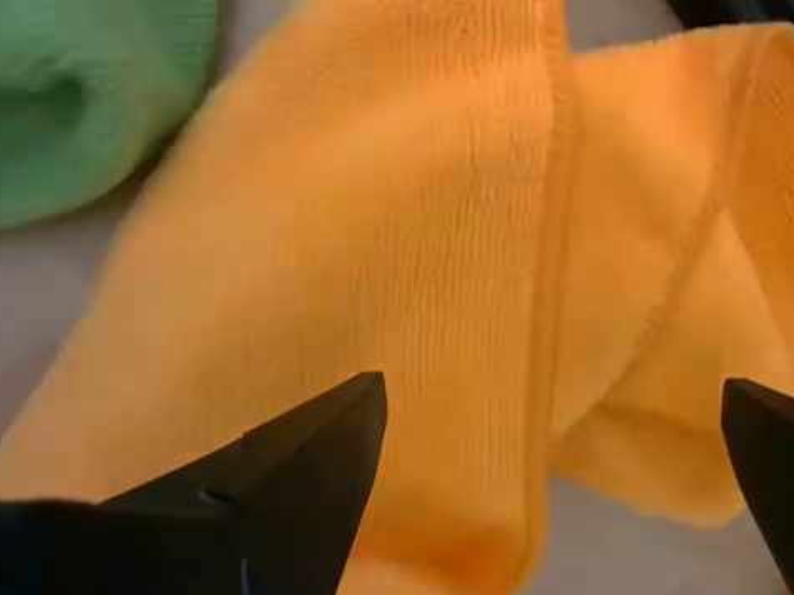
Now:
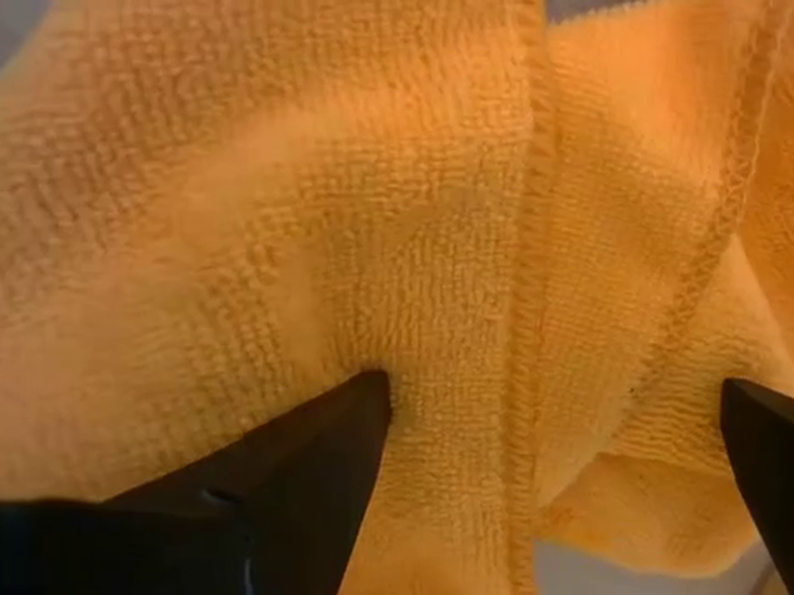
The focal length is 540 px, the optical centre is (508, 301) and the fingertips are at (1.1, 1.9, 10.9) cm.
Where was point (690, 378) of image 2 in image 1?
[686, 340]
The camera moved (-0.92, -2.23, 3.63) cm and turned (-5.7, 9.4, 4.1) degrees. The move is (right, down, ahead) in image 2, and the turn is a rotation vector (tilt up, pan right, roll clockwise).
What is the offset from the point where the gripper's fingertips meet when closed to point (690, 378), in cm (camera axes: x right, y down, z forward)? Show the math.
In image 1: (686, 340)
Lens distortion: small
Corrected for the turn = (686, 340) rotated by (5.7, -9.4, -4.1) degrees = (592, 276)
Shift in y = 276 - 378 = -102 px
Pixels from centre = 276 - 301 = -25 px
Depth = (focal length × move down - pixels from centre × move ahead) / shift = (540 × (-2.23) - (-25) × 3.63) / (-102) = (-1204.2 - (-90.75)) / (-102) = -1113.45 / (-102) = 10.9 cm
Right of the camera = (x - centre x) × depth / focal length = (690 - 508) × 10.9 / 540 = 3.7 cm
Down from the camera = (y - centre y) × depth / focal length = (378 - 301) × 10.9 / 540 = 1.6 cm
From the fingertips = (right, down, depth) - fingertips = (3.7, 1.6, 10.9) - (1.1, 1.9, 10.9) = (2.6, -0.3, 0.0) cm
Is that point where the fingertips would close? maybe
